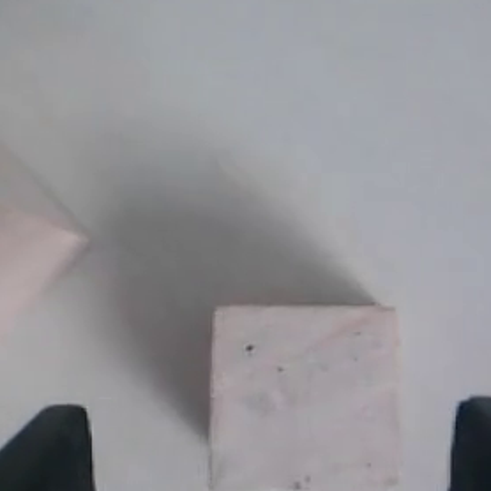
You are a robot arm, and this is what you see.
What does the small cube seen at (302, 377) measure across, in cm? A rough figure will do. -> 4 centimetres
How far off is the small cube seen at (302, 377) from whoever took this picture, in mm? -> 182 millimetres
